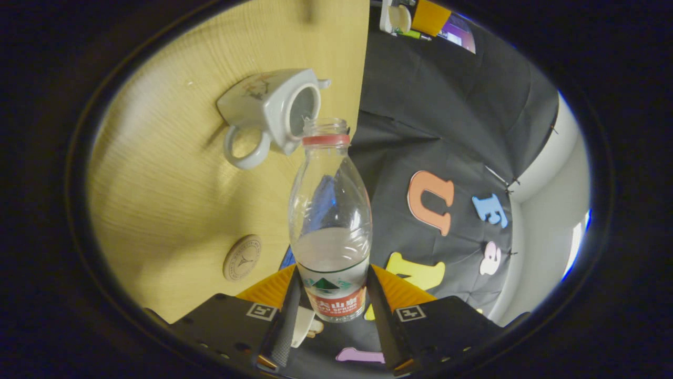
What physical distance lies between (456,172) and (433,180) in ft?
0.490

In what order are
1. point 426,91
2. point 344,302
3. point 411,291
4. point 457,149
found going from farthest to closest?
point 457,149
point 426,91
point 344,302
point 411,291

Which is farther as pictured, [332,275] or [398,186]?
[398,186]

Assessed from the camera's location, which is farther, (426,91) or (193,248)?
(426,91)

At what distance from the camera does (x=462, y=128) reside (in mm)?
606

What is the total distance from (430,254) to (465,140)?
2.190ft

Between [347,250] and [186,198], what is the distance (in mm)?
141

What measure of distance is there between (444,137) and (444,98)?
0.749 ft

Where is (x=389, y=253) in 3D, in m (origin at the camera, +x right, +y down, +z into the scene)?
(0.202, 0.193, 0.576)

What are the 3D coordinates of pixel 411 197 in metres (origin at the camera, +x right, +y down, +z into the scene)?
(0.335, -0.043, 0.686)

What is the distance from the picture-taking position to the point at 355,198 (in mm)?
93

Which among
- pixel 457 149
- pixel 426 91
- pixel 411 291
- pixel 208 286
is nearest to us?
pixel 411 291

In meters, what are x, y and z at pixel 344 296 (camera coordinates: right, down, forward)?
(0.008, 0.074, 0.108)

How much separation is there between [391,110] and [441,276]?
0.845m

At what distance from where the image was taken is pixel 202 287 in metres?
0.155

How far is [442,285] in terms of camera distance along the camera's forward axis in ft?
1.728

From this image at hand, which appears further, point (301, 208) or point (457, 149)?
point (457, 149)

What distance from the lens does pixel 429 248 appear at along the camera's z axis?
1.967 feet

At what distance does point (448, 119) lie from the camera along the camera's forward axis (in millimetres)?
610

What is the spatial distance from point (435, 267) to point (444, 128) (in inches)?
28.82

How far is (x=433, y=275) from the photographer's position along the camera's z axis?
21.25 inches

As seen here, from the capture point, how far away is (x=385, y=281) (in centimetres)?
10.3

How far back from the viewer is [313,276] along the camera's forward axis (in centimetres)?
10.3
